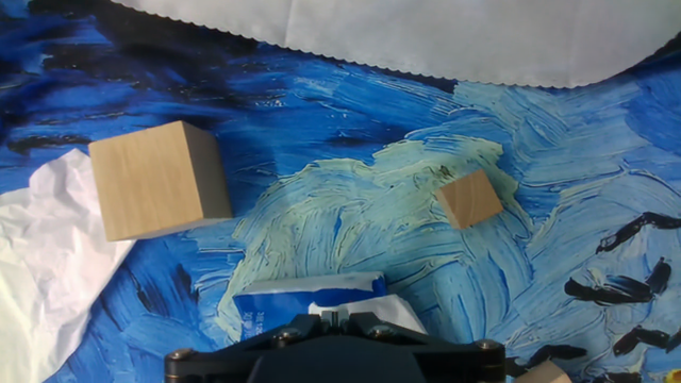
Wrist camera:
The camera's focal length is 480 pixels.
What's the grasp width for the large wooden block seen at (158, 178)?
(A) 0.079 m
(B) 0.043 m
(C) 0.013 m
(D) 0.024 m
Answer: A
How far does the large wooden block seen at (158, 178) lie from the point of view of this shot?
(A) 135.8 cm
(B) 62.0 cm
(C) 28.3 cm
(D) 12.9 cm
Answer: C
